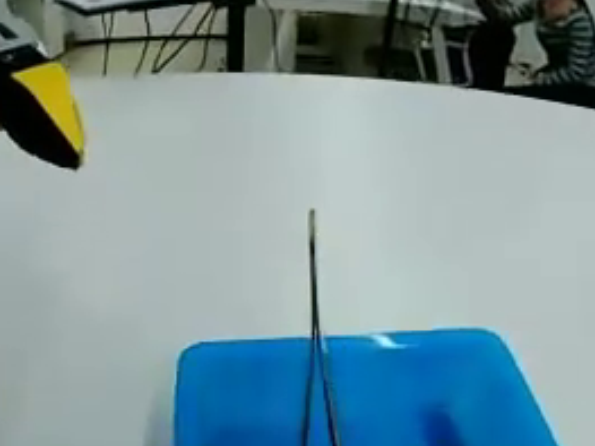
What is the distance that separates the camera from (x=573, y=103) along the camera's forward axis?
1603 millimetres

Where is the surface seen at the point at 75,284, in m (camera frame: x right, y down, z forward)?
(-0.131, 0.035, 0.259)

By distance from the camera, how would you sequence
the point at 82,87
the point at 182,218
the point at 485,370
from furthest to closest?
the point at 82,87
the point at 182,218
the point at 485,370

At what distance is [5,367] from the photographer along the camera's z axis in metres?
0.20

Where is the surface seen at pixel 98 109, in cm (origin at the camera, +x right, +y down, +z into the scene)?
(-23.2, -13.2, 51.1)

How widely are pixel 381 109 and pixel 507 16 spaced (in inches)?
75.37

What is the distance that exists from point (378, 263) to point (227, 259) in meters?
0.09

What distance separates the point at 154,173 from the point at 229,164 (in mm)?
64

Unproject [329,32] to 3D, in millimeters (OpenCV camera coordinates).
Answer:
(189, -1221, 2891)

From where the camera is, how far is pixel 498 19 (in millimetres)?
2000

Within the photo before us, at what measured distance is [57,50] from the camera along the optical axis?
3.74 metres

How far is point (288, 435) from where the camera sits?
7.02 inches

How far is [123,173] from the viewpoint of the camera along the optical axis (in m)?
0.38

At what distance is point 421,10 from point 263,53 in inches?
43.23

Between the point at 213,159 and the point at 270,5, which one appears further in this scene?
the point at 270,5

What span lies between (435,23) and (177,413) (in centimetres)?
213.0

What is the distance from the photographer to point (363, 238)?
12.44 inches

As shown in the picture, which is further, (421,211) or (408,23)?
(408,23)

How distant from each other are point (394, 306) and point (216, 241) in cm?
12.1

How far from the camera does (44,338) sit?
22.1 centimetres

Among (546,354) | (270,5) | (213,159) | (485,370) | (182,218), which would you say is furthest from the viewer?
(270,5)

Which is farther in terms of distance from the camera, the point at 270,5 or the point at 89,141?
the point at 270,5

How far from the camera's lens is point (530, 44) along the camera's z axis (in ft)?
10.54
